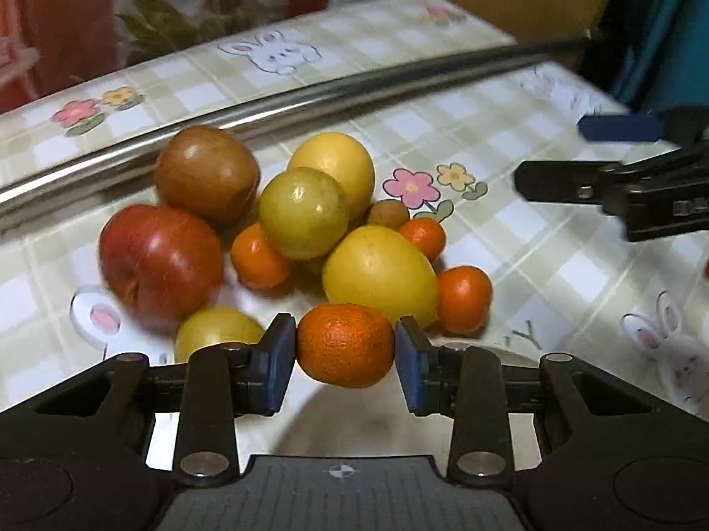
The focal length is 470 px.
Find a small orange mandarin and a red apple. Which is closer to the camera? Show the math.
Small orange mandarin: pixel (345, 345), depth ≈ 14.3 cm
Red apple: pixel (163, 264), depth ≈ 20.5 cm
Comparison: 14.3 < 20.5
Answer: small orange mandarin
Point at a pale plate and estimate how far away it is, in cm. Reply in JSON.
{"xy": [351, 425], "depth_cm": 20.9}
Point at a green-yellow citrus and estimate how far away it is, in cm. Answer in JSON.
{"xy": [304, 213], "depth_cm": 22.6}
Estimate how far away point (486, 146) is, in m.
0.385
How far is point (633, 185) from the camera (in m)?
0.153
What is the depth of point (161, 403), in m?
0.093
